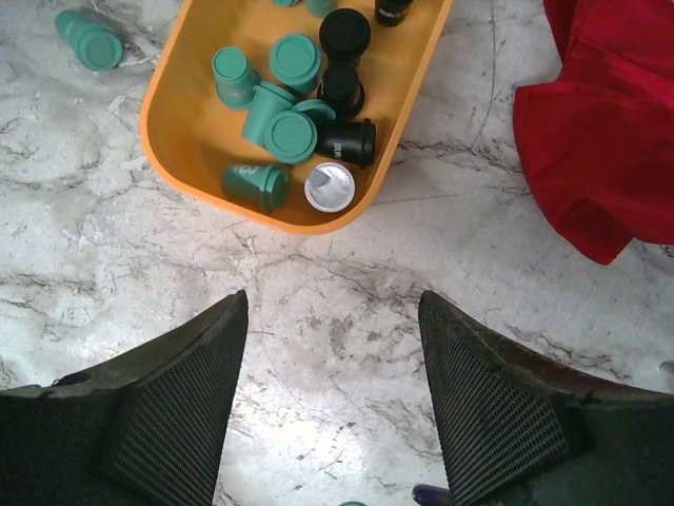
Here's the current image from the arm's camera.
If the red cloth at (593,129) must end up exactly halfway across the photo, which way does it travel, right or left?
left
Say the red cloth at (593,129) is blown rightward. Does it drift toward the edge or the middle of the image?
the edge
